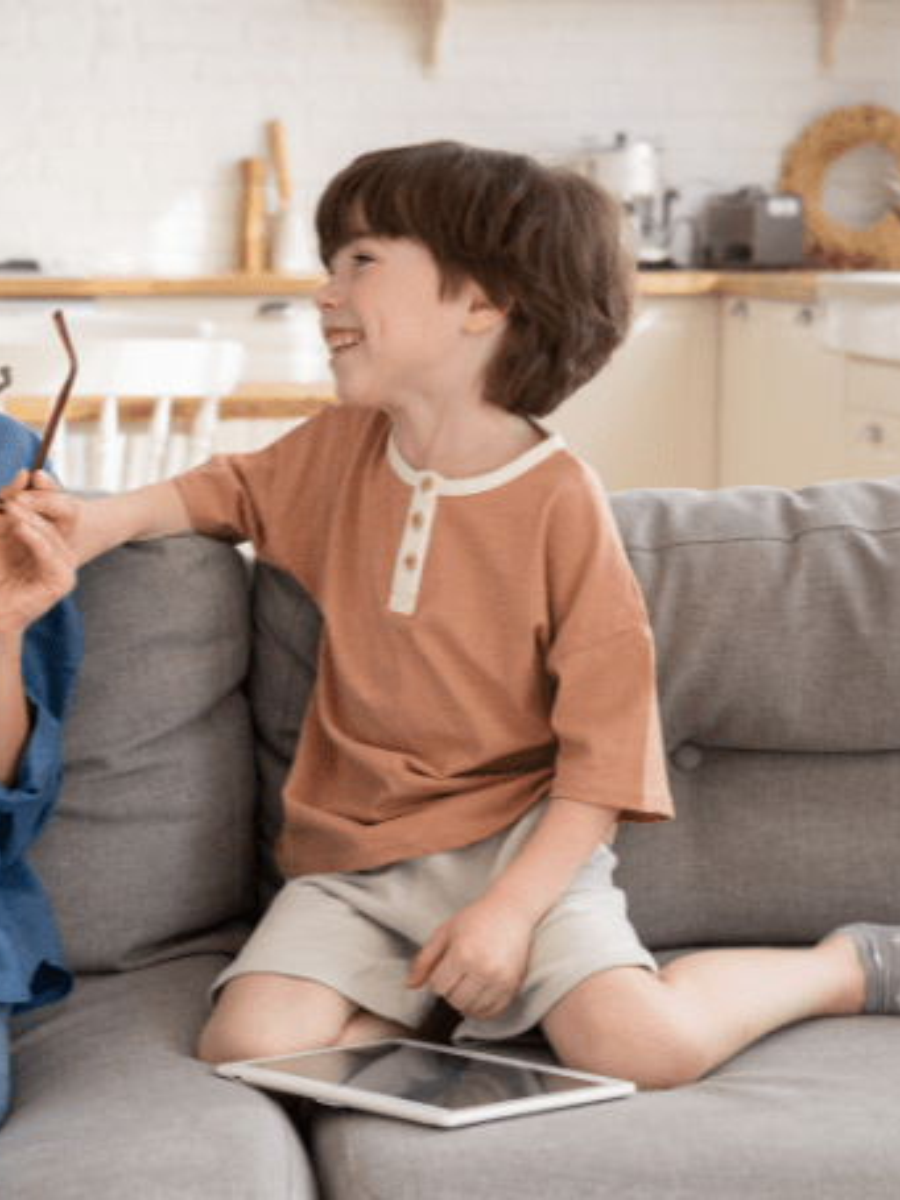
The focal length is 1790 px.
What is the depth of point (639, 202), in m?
5.070
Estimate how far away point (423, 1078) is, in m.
1.272
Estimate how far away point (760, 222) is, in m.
5.004
